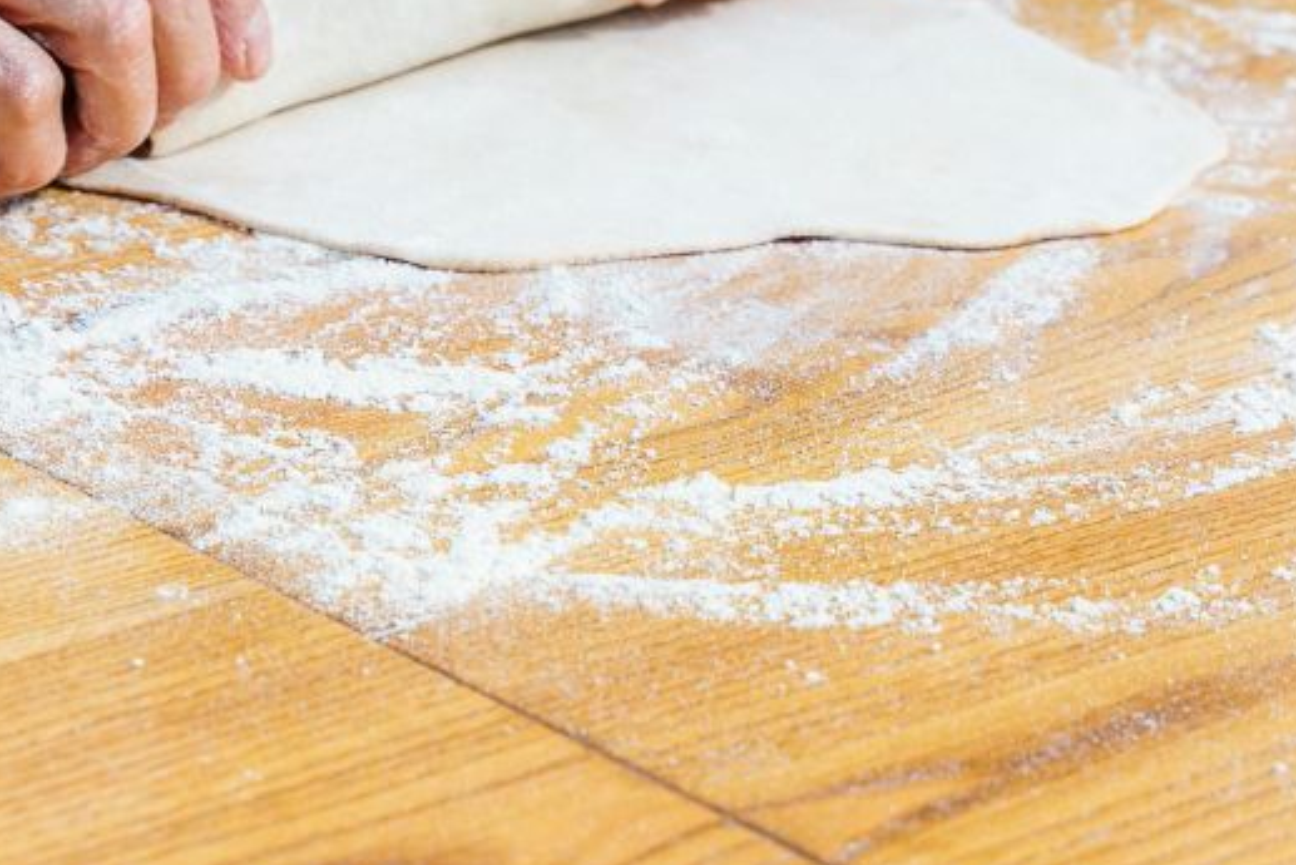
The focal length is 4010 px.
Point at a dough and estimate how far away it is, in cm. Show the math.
Pixel: (715, 136)
Opposite edges: (94, 176), (1196, 116)
Size in the image = √((1196 - 94)² + (176 - 116)²) = 1104 px
Actual size ≈ 29.8 cm
Depth = focal length · actual size / size in the image = 4010 · 29.8 / 1104 = 108.2 cm
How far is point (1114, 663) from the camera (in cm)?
83.1
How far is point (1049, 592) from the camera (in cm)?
85.5
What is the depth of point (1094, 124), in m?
1.097
